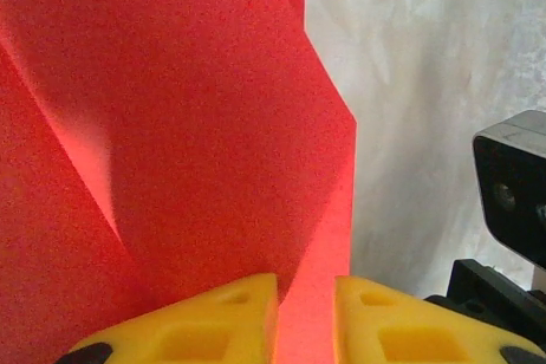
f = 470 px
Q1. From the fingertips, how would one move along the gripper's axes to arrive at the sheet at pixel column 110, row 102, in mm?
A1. left 29 mm, then up 46 mm, then back 7 mm

